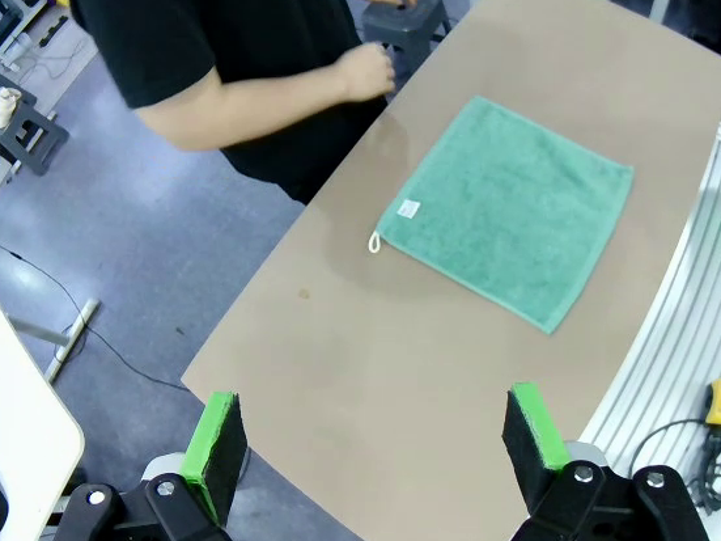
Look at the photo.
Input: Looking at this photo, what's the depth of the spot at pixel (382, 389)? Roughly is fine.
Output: Approx. 72 cm
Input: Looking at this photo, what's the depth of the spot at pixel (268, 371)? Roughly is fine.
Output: Approx. 77 cm
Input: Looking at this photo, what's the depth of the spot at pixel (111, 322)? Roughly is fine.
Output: Approx. 198 cm
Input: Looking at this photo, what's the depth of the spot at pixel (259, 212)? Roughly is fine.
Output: Approx. 196 cm
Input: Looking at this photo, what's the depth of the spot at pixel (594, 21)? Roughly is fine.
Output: Approx. 87 cm
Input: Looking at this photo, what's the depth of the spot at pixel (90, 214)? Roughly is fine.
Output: Approx. 225 cm
